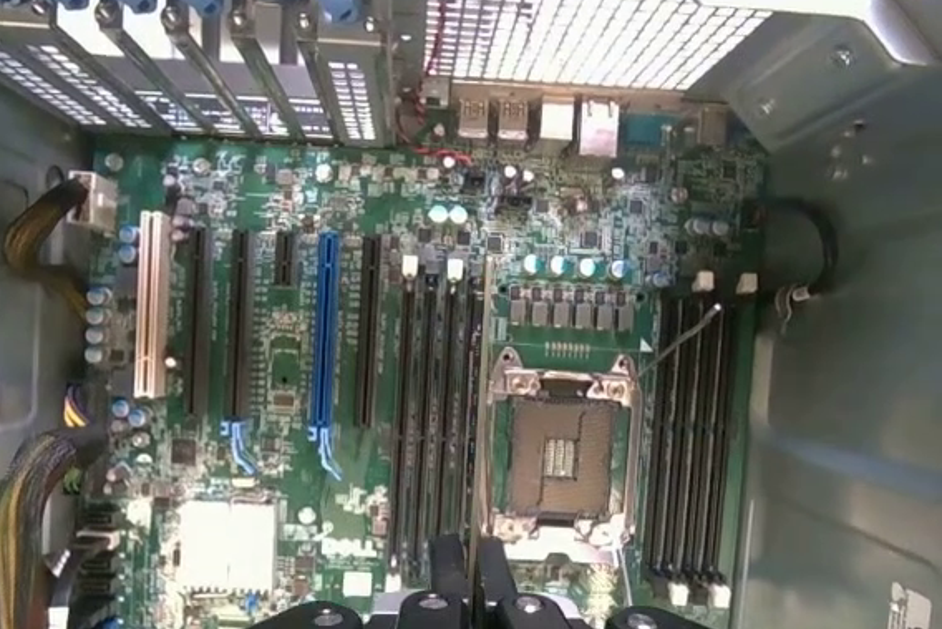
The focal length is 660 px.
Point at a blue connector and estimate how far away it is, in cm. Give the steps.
Pixel: (320, 412)
Endpoints: (323, 233), (325, 470)
Span in pixels = √((325 - 323)² + (470 - 233)²) = 237 px
Actual span ≈ 10.9 cm
Distance from the camera = focal length · actual span / span in pixels = 660 · 10.9 / 237 = 30.4 cm
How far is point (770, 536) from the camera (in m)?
0.29
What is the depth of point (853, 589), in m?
0.24
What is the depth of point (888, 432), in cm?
22.9
